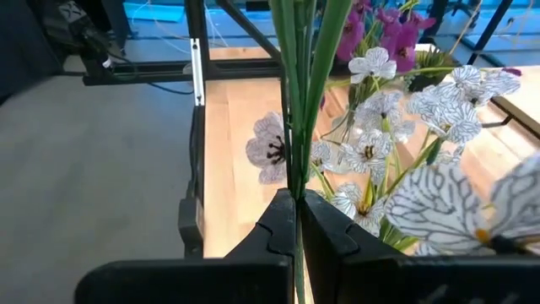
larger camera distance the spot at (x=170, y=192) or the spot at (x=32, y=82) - the spot at (x=32, y=82)
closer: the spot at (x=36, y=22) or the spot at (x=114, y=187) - the spot at (x=114, y=187)
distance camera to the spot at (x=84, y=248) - 123 centimeters
